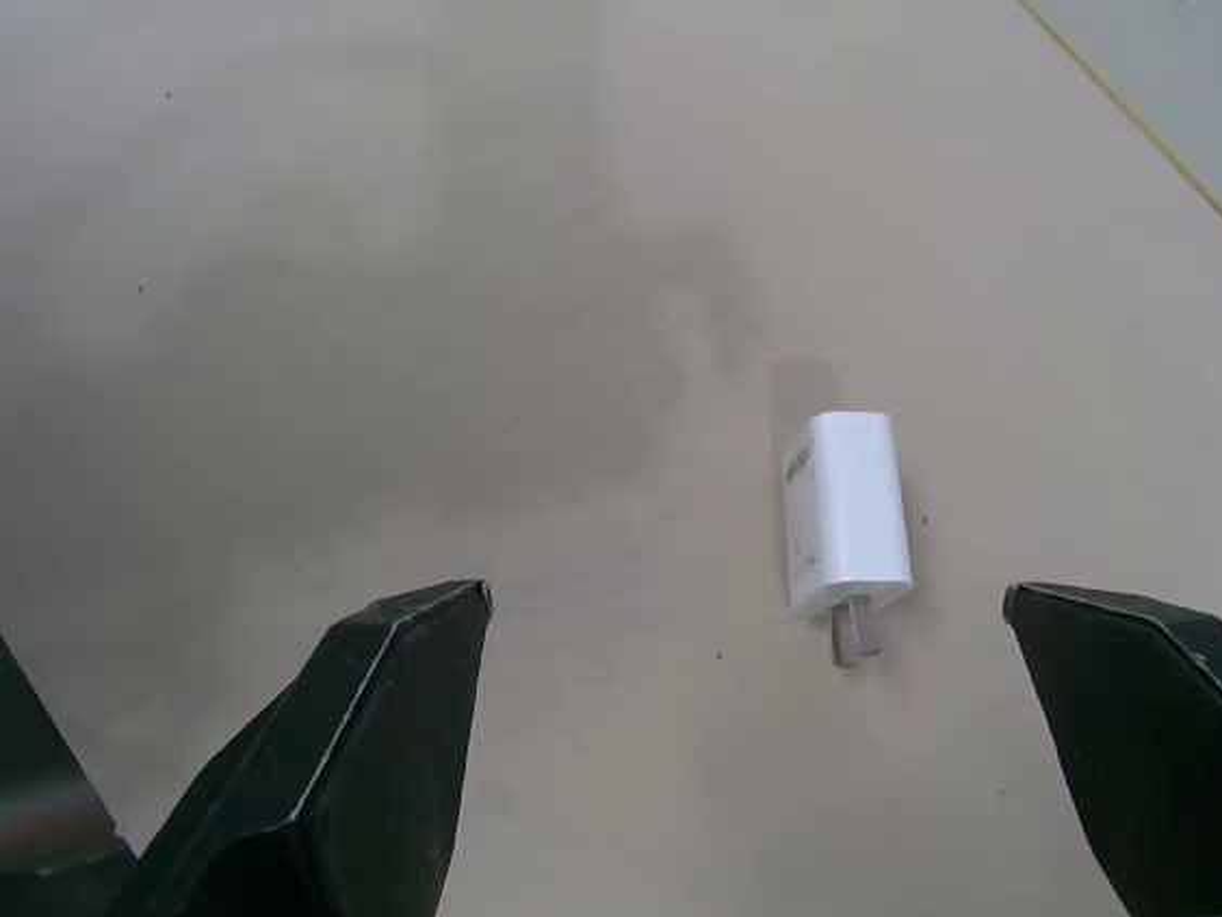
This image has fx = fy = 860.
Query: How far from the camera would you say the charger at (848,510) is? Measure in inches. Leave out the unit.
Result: 8.5
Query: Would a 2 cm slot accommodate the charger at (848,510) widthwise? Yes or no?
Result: No
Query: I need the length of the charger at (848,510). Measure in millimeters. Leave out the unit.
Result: 66
